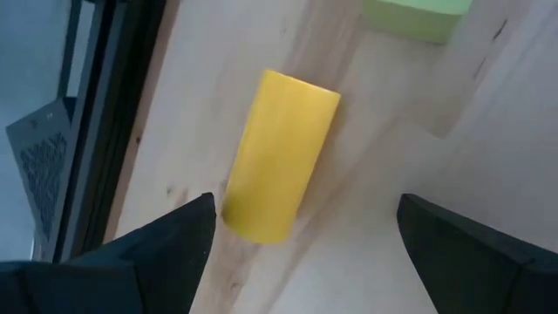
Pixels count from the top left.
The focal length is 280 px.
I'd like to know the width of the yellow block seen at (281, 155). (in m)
0.029 metres.
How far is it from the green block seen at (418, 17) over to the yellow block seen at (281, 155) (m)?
0.057 metres.
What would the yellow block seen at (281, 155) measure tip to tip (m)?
0.060 metres.
